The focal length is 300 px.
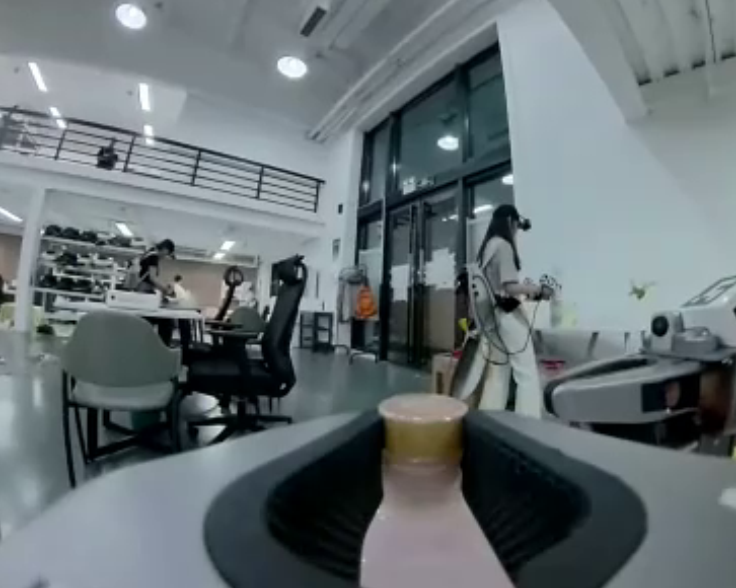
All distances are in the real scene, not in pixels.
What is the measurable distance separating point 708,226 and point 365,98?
18.787ft

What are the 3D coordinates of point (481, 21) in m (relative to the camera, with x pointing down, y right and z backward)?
(-3.855, 1.441, -3.147)

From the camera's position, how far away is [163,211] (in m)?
5.112

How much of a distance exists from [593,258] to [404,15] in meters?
4.805

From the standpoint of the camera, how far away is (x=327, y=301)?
600.1cm

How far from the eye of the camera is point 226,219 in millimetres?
5597

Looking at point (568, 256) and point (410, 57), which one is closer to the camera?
point (568, 256)

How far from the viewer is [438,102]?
14.284ft

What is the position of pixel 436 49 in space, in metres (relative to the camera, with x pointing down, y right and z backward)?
(-3.848, 0.943, -3.873)

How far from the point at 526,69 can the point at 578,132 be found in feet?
3.773

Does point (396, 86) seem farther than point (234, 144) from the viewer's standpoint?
No

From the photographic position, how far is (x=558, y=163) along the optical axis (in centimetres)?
233.7

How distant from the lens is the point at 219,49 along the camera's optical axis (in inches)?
181.98

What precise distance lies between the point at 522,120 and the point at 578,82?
713mm

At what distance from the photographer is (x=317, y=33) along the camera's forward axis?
13.827 feet

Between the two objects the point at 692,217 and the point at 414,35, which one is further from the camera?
the point at 414,35

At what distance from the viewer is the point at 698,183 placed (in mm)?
1345

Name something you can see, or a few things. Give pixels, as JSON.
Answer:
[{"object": "pale pink bottle", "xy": [434, 586]}]
